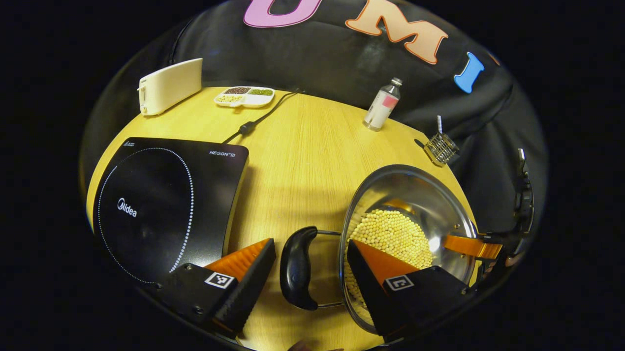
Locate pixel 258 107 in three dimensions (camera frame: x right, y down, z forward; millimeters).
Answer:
(-134, -193, 345)

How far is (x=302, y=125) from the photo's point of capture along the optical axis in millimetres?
329

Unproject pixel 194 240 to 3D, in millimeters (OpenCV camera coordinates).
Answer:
(-100, 61, 94)

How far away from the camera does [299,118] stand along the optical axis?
34.7cm

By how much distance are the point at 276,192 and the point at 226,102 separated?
30.0 centimetres

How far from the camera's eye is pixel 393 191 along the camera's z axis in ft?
0.67

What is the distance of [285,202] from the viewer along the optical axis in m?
0.20

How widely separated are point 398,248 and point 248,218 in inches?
8.10

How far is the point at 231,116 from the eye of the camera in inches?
11.77

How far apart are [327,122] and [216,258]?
0.37 m

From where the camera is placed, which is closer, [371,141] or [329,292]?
[329,292]

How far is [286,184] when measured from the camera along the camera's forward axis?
21.6 centimetres

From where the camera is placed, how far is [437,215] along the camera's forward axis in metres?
0.20

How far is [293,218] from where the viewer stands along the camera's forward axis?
7.25 inches

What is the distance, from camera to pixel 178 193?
113 millimetres

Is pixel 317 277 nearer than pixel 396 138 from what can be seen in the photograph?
Yes

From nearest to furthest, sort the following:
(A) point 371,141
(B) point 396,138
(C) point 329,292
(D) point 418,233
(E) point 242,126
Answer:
(C) point 329,292
(D) point 418,233
(E) point 242,126
(A) point 371,141
(B) point 396,138

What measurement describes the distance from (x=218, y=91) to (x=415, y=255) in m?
0.68

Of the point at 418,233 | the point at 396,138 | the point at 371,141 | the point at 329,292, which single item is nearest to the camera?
the point at 329,292

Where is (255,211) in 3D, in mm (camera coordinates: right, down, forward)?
(-69, 48, 177)

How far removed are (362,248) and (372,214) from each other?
0.295 feet

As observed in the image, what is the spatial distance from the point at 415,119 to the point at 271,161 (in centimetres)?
61.2
